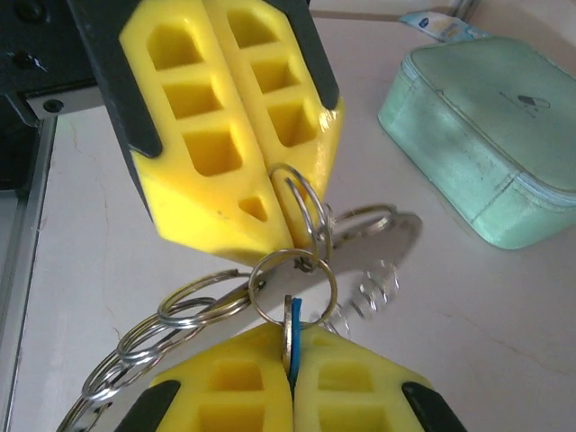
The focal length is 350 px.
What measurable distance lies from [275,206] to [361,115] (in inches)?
17.33

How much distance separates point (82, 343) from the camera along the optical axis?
261 millimetres

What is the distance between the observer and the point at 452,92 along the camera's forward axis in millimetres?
387

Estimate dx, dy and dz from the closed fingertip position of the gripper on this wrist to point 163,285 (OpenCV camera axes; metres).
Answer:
(-0.105, 0.025, 0.202)

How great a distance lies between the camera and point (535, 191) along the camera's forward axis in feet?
1.057

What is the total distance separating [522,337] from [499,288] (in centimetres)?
4.9

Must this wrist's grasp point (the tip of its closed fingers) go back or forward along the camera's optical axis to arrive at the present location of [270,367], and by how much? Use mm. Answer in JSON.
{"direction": "back", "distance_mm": 24}

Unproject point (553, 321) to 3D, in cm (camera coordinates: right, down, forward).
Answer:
(25.9, 10.3, 33.9)

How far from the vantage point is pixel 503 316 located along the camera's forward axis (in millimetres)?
333

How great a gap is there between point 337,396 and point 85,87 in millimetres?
111

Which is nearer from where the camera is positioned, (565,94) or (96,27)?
(96,27)

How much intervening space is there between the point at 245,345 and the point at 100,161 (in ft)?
1.142

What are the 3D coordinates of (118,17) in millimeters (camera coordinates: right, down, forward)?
(-34, -41, 72)

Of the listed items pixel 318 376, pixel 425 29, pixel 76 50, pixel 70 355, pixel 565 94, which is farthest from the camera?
pixel 425 29

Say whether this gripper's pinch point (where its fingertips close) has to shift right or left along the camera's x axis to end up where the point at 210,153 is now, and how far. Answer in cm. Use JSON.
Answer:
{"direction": "left", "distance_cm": 1.8}

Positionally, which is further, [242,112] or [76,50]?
[76,50]

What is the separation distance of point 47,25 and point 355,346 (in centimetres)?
10.8

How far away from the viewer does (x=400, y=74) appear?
1.380 ft

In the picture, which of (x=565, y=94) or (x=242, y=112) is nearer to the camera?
(x=242, y=112)

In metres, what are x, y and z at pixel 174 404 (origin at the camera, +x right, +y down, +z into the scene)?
(-0.018, 0.031, 0.058)

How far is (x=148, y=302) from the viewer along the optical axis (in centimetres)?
28.6

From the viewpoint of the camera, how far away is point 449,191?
1.310 ft

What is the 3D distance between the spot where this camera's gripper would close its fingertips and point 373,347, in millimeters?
228

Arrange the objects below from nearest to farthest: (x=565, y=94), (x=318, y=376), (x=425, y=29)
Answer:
(x=318, y=376), (x=565, y=94), (x=425, y=29)

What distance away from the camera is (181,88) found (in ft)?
0.240

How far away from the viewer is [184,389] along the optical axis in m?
0.062

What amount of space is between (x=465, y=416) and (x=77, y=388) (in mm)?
291
